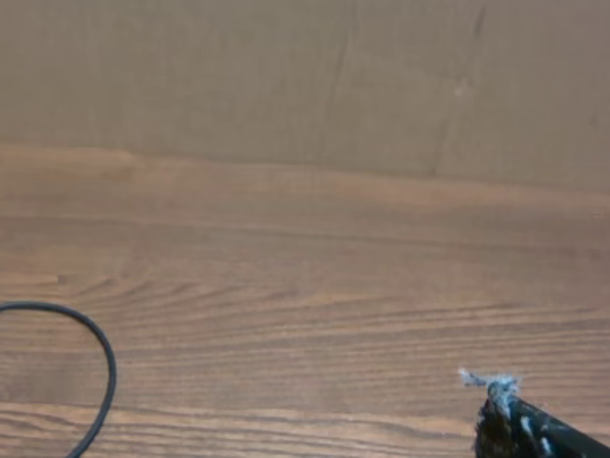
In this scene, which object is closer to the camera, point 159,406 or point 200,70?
point 159,406

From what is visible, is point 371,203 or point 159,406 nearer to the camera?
point 159,406

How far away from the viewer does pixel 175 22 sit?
1.744ft

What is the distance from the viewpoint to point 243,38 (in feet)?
1.814

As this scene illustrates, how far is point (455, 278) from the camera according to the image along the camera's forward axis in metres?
0.470

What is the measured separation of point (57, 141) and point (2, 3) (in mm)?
153

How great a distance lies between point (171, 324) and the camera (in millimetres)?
350

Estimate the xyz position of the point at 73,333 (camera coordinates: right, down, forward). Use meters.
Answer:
(-0.154, 0.070, 0.324)

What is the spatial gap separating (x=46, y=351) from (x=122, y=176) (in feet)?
0.859

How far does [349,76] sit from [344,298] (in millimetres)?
290

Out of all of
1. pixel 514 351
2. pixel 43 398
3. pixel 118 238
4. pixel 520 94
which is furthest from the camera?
pixel 520 94

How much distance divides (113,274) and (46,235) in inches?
3.20

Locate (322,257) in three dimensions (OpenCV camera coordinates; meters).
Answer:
(0.014, 0.025, 0.460)

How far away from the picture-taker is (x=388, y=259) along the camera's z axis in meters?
0.477

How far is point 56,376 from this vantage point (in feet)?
0.954

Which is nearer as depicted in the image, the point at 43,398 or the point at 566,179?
the point at 43,398

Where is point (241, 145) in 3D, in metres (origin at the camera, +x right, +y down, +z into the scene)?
(-0.077, -0.100, 0.610)

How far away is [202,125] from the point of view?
23.21 inches

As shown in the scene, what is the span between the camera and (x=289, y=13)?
549 millimetres

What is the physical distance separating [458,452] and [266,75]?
0.424m

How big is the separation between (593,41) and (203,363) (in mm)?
573

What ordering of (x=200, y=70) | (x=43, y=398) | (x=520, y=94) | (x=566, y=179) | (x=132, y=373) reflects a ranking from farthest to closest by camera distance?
(x=566, y=179) → (x=520, y=94) → (x=200, y=70) → (x=132, y=373) → (x=43, y=398)

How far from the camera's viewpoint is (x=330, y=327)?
0.380 meters
